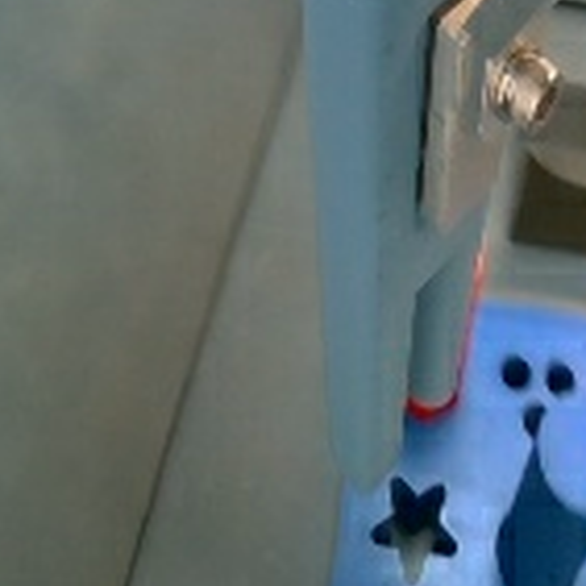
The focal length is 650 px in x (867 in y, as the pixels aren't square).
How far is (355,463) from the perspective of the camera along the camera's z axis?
22.4 centimetres

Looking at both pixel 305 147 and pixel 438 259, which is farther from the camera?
pixel 305 147

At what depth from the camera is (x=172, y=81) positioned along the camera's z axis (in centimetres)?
49.0

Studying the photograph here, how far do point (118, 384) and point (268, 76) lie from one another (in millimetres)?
249

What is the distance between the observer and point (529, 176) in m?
0.44

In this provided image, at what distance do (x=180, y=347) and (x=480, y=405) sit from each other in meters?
0.20

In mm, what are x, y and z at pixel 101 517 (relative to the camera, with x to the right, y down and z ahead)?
(-111, 99, 398)

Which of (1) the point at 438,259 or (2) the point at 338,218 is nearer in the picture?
(2) the point at 338,218

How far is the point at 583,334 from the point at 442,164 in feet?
0.95

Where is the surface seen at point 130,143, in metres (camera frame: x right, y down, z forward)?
(-0.109, -0.077, 0.457)

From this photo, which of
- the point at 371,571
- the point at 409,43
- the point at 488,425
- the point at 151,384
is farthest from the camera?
the point at 151,384

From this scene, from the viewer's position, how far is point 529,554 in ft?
0.96

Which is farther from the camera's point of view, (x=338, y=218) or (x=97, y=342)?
(x=97, y=342)

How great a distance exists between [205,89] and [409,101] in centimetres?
39.7

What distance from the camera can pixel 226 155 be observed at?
1.689 feet

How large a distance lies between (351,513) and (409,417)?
0.179ft

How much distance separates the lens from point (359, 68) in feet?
0.42

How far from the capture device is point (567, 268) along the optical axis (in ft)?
1.54

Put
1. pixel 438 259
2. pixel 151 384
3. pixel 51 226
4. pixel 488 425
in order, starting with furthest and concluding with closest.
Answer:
1. pixel 151 384
2. pixel 51 226
3. pixel 488 425
4. pixel 438 259

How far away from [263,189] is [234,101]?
0.06m

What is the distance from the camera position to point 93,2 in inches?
17.96

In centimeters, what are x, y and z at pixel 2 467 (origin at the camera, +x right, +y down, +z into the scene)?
(-15.3, 6.9, 36.5)

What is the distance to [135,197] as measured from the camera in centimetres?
45.1
